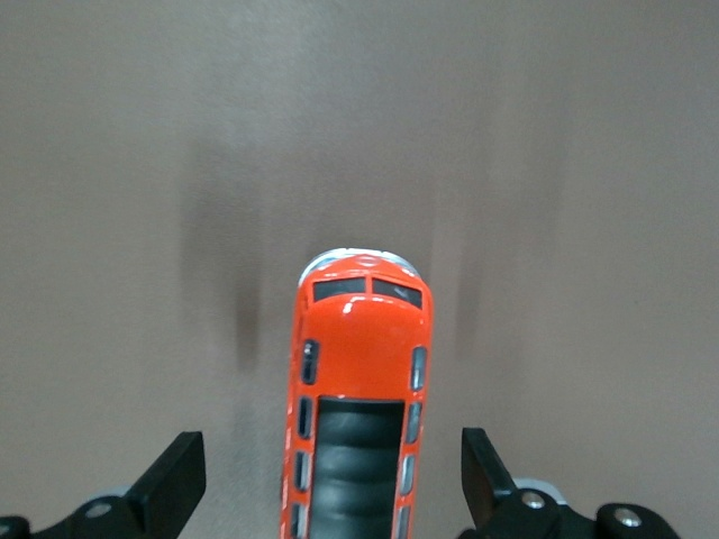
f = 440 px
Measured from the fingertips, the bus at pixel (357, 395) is 36 mm away.
